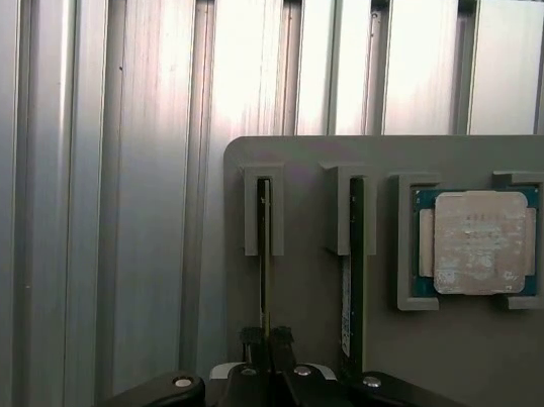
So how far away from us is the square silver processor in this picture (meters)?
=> Around 0.163 m.
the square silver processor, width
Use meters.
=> I'd put it at 0.040 m.
